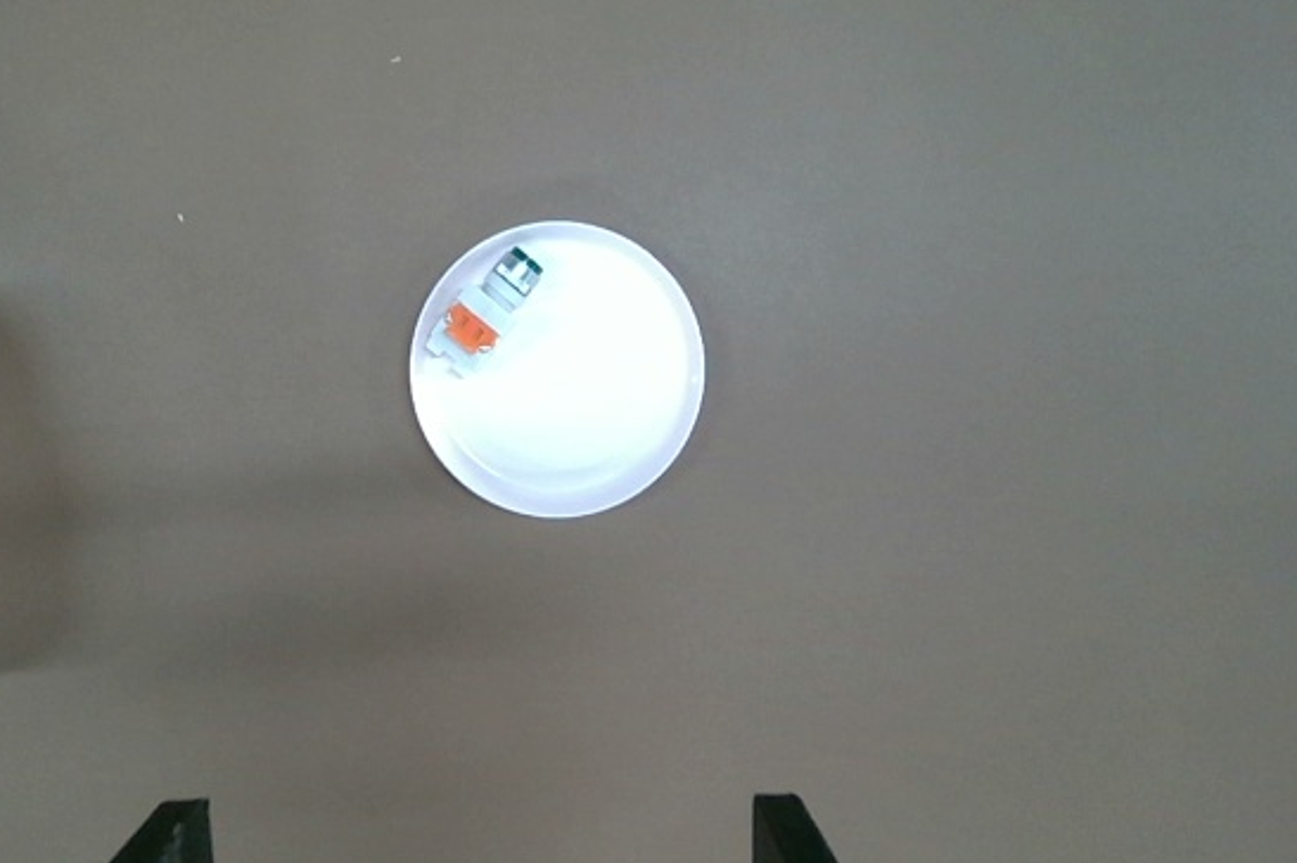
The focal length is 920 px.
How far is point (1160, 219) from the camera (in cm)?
57.5
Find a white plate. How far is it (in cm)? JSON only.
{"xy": [598, 418], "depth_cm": 59.3}
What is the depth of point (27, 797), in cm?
63.4
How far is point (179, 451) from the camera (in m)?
0.598
